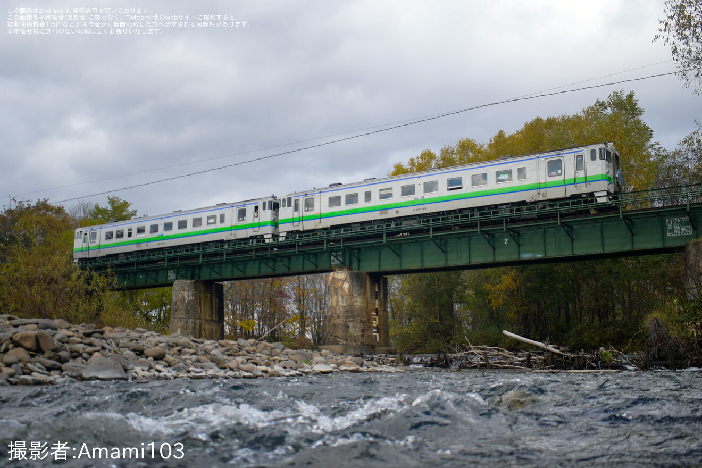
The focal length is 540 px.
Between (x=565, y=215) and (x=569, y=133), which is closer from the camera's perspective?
(x=565, y=215)

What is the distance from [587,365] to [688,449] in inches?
608

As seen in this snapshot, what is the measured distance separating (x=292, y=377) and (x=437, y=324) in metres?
27.3

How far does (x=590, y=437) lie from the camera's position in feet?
19.9

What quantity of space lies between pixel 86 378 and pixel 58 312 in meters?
10.0

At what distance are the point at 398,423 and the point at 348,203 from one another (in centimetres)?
2488

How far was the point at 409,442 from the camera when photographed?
19.2 feet

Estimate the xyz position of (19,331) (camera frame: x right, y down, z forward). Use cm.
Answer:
(-868, 256, 1420)

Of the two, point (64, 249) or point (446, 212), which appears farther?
point (64, 249)

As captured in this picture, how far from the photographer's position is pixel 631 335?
1264 inches

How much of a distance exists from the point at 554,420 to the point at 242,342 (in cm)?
1763

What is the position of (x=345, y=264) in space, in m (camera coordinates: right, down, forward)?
(-0.33, 1.78, 31.53)

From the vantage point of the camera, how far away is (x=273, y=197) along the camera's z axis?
3497cm

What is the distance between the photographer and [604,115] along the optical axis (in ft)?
128

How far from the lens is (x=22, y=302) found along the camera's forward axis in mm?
21203

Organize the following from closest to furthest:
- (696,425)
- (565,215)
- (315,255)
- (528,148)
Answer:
(696,425) < (565,215) < (315,255) < (528,148)

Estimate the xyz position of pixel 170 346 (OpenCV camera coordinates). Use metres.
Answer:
(-6.42, 4.00, 19.25)

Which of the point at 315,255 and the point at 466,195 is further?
the point at 315,255

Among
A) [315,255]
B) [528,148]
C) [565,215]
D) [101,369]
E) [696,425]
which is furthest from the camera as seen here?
[528,148]

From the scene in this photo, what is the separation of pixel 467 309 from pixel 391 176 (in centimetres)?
1862

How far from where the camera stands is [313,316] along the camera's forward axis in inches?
2183

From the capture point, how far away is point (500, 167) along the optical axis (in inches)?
1049

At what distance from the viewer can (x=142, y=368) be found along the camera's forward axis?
50.2 ft
